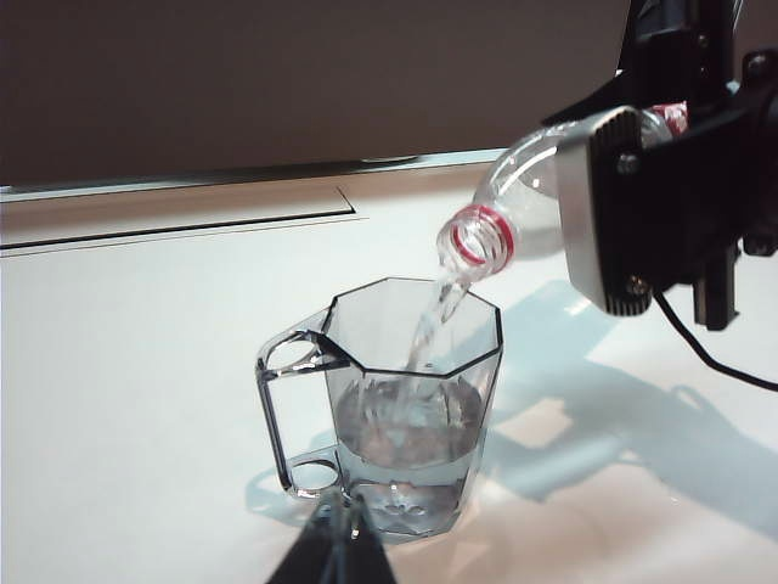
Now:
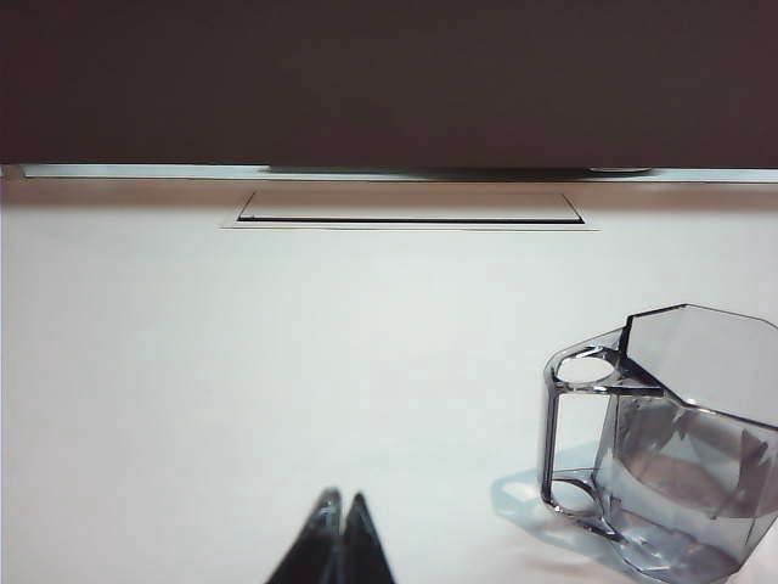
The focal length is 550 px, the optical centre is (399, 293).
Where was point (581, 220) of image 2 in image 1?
[353, 210]
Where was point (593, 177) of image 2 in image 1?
[367, 167]
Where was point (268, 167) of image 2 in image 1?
[11, 187]
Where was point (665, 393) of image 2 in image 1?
[351, 363]
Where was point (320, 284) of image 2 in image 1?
[67, 310]
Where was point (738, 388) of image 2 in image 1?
[439, 346]
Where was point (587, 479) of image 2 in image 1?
[332, 457]
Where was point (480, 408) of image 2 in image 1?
[241, 409]
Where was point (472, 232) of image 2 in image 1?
[245, 233]
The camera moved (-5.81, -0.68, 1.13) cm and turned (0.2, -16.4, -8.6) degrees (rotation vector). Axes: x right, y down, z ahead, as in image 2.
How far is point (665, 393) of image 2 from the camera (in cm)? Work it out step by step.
Match in image 1: (351, 363)
Lens distortion: small
Without the rotation = (351, 363) rotated by (-0.2, 16.4, 8.6) degrees = (499, 370)
Parallax in x = 499 - 665 = -166 px
Pixels from centre = 499 - 399 = 100 px
Depth = (focal length * move right - pixels from centre * move ahead) / parallax = (550 * (-5.81) - 100 * 1.13) / (-166) = (-3195.5 - 113) / (-166) = -3308.5 / (-166) = 19.9 cm
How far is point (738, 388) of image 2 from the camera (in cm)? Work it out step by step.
Match in image 1: (439, 346)
Lens distortion: small
Without the rotation = (439, 346) rotated by (-0.2, 16.4, 8.6) degrees = (595, 369)
Parallax in x = 595 - 738 = -143 px
Pixels from centre = 595 - 399 = 196 px
Depth = (focal length * move right - pixels from centre * move ahead) / parallax = (550 * (-5.81) - 196 * 1.13) / (-143) = (-3195.5 - 221.48) / (-143) = -3416.98 / (-143) = 23.9 cm
